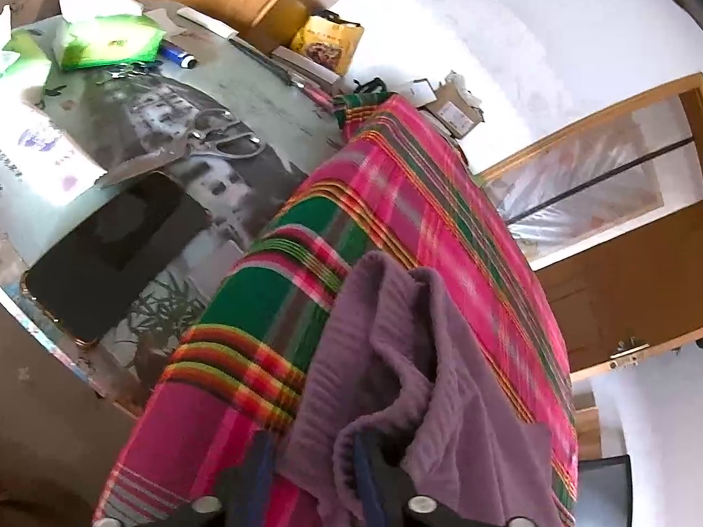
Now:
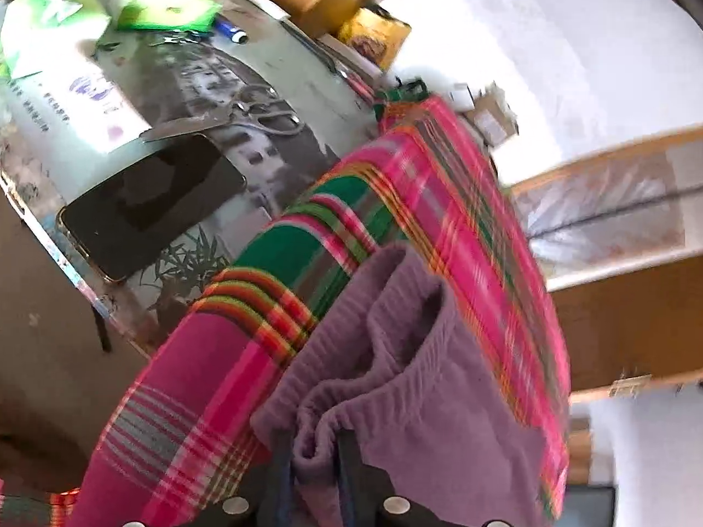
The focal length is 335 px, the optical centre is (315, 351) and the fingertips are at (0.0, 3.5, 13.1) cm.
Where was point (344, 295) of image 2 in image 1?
[333, 324]
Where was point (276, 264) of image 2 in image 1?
[245, 314]
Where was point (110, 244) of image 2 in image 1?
[76, 305]
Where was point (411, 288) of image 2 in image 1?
[399, 299]
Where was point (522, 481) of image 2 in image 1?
[535, 478]
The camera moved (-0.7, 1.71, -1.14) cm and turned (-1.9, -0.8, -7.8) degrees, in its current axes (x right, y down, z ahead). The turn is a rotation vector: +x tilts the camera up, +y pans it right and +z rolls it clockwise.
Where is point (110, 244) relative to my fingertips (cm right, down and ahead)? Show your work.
Same point in image 1: (76, 305)
Lens distortion: too large to triangulate
Depth ≈ 19.6 cm
Right of the camera ≈ -14.5 cm
Down from the camera ≈ -7.6 cm
From the fingertips = (right, down, depth) - fingertips = (-14.5, -7.6, 19.6) - (0.0, 3.5, 13.1) = (-14.5, -11.1, 6.5) cm
Between the fingers? no
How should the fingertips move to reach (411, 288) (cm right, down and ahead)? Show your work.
Same point in image 1: (399, 299)
Lens distortion: too large to triangulate
Depth ≈ 17.1 cm
Right of the camera ≈ 5.1 cm
Down from the camera ≈ -3.4 cm
From the fingertips = (right, down, depth) - fingertips = (5.1, -3.4, 17.1) - (0.0, 3.5, 13.1) = (5.1, -6.9, 4.0) cm
Between the fingers? no
